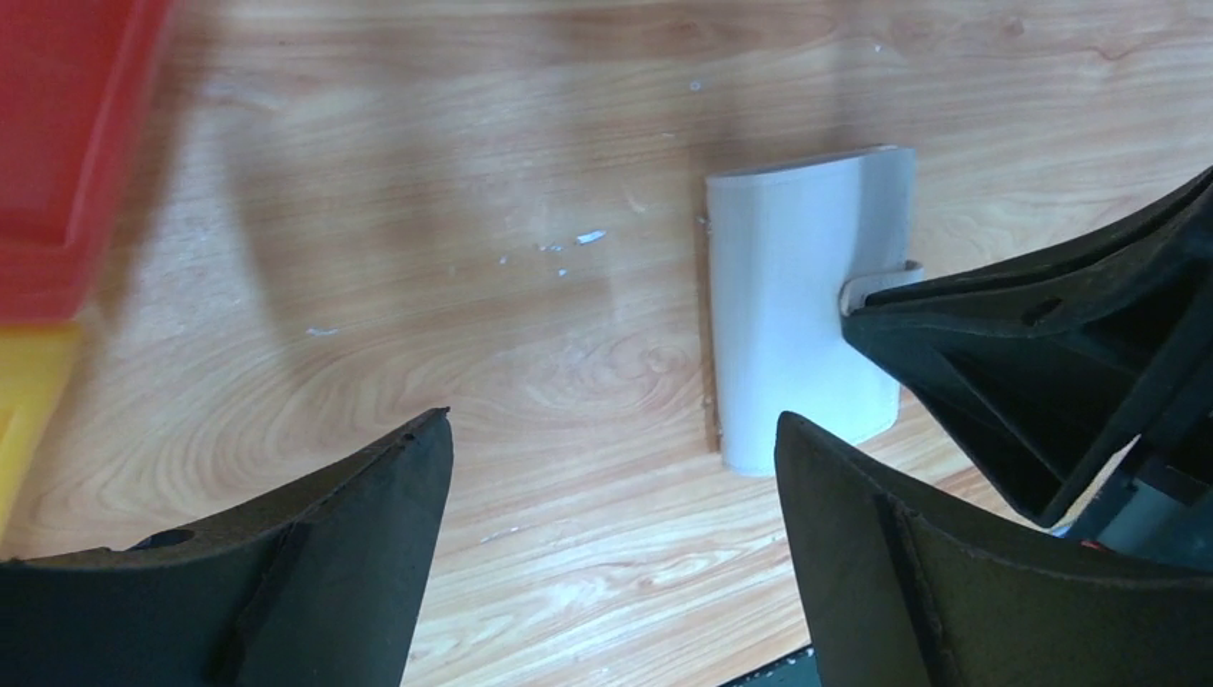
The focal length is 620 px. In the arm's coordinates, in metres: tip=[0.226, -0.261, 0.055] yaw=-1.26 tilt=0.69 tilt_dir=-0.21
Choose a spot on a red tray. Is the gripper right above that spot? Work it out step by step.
Red tray: pixel (82, 50)
Where the gripper would land: (550, 360)
Error right in the picture ≈ -0.092 m
Error up in the picture ≈ 0.076 m
Picture right, in the arm's axes = (cos(yaw), sin(yaw)) = (cos(-1.26), sin(-1.26)) = (0.306, -0.952)
Picture up, in the arm's axes = (-sin(yaw), cos(yaw)) = (0.952, 0.306)
Move = error right * picture right + error up * picture up = -0.092 * (0.306, -0.952) + 0.076 * (0.952, 0.306) = (0.044, 0.111) m
New position = tip + move = (0.226, -0.261) + (0.044, 0.111) = (0.270, -0.150) m
Distance to move = sqrt(0.044^2 + 0.111^2) = 0.119 m
Lined up (within 0.02 m)? 0.119 >= 0.02, so no
